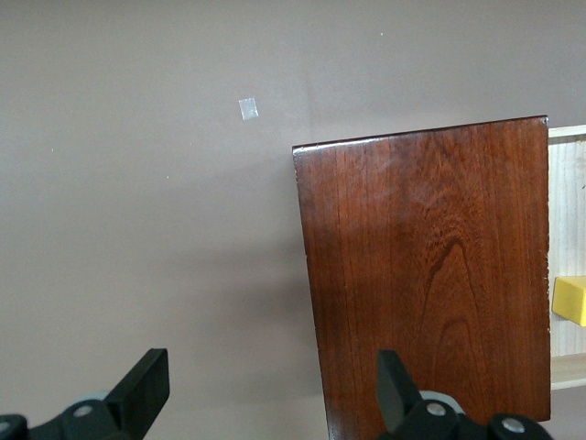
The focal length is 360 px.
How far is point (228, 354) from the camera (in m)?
0.610
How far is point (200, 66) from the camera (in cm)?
53.6
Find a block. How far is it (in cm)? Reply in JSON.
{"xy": [569, 300], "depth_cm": 45.7}
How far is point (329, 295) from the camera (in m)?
0.376
